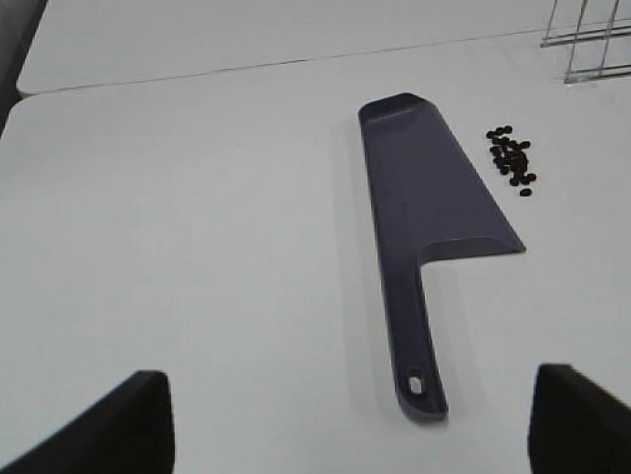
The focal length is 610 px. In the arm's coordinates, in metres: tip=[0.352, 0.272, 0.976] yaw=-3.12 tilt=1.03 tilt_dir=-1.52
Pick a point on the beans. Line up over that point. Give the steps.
Beans: pixel (514, 161)
Going straight down, the gripper lands: below the image
Offset right in the image ~ 0.134 m
Offset up in the image ~ 0.326 m
Image right, in the arm's axes = (cos(yaw), sin(yaw)) = (cos(-3.12), sin(-3.12)) = (-1.000, -0.022)
Image up, in the arm's axes = (-sin(yaw), cos(yaw)) = (0.022, -1.000)
Move = offset right * image right + offset up * image up = 0.134 * (-1.000, -0.022) + 0.326 * (0.022, -1.000) = (-0.127, -0.329) m
Target = tip + move = (0.352, 0.272) + (-0.127, -0.329) = (0.225, -0.057) m
Distance to move = sqrt((-0.127)**2 + (-0.329)**2) = 0.353 m
Lined up to begin with (within 0.02 m)? 0.353 >= 0.02, so no
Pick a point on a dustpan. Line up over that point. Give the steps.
Dustpan: pixel (431, 190)
Going straight down, the gripper lands: below the image
Offset right in the image ~ 0.063 m
Offset up in the image ~ 0.299 m
Image right, in the arm's axes = (cos(yaw), sin(yaw)) = (cos(-3.12), sin(-3.12)) = (-1.000, -0.022)
Image up, in the arm's axes = (-sin(yaw), cos(yaw)) = (0.022, -1.000)
Move = offset right * image right + offset up * image up = 0.063 * (-1.000, -0.022) + 0.299 * (0.022, -1.000) = (-0.056, -0.300) m
Target = tip + move = (0.352, 0.272) + (-0.056, -0.300) = (0.296, -0.028) m
Distance to move = sqrt((-0.056)**2 + (-0.300)**2) = 0.305 m
Lined up to begin with (within 0.02 m)? 0.305 >= 0.02, so no
